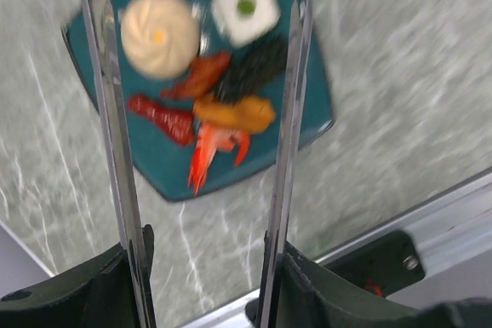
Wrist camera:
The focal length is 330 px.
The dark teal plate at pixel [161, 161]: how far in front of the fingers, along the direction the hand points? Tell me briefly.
Approximately 0.131 m.
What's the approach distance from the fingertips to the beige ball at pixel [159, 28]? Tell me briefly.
Close to 0.158 m.
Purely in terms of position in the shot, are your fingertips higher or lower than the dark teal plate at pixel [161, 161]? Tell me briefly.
The fingertips are lower in the shot.
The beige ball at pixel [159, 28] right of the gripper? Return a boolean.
False
